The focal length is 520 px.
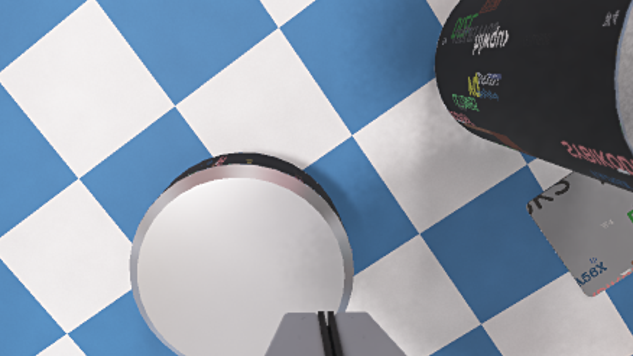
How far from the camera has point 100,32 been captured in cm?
20.3

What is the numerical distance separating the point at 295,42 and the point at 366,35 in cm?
2.8

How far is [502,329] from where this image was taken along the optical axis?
0.794 ft

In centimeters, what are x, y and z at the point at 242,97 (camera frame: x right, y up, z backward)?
(-3.1, 3.2, -21.2)

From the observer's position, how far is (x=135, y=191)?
21.7 cm

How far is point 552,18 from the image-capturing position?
12.5cm

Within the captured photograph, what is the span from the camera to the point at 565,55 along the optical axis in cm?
11.7

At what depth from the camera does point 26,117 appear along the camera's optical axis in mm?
207

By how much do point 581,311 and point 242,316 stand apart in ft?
0.502

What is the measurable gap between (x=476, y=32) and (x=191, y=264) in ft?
0.406

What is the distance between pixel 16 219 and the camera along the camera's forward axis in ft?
0.707

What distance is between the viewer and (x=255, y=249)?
189mm

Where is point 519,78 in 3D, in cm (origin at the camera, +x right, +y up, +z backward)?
(5.1, 2.5, -13.9)
